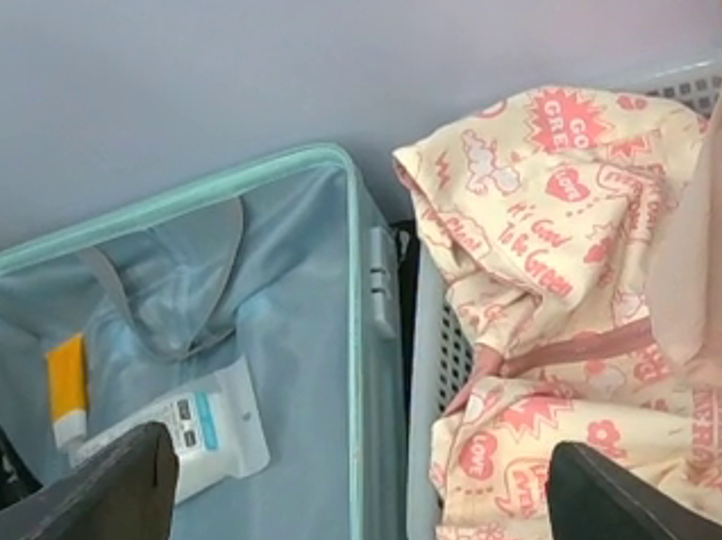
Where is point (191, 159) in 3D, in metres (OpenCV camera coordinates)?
(-0.138, -0.089, 0.739)

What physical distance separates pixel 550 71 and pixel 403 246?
0.606 feet

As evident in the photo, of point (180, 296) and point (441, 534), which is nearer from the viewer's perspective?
point (441, 534)

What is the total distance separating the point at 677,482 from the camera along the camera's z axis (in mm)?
452

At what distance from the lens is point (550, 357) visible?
53.6 centimetres

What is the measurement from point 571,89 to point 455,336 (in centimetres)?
18.5

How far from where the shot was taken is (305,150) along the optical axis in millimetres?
699

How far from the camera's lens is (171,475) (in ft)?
0.507

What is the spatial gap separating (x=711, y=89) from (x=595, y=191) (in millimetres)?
126

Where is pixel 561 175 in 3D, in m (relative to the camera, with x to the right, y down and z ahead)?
(0.127, -0.059, 0.570)

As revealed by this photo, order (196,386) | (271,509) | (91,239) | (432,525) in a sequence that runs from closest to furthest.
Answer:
(432,525)
(271,509)
(196,386)
(91,239)

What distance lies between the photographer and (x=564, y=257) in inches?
20.70

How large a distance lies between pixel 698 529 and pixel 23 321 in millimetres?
821

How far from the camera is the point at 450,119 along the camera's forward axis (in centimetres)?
67.7

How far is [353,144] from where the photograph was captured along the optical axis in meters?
0.708

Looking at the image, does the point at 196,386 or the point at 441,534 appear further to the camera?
the point at 196,386

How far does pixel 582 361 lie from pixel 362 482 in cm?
15.4

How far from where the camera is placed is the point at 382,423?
0.574 metres

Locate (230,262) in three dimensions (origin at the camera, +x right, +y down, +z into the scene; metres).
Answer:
(-0.110, -0.006, 0.754)

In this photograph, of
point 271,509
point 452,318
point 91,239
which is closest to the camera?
point 452,318

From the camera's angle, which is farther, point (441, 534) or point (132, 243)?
point (132, 243)

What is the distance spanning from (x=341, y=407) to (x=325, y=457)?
1.57 inches

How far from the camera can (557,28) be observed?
1.980 ft
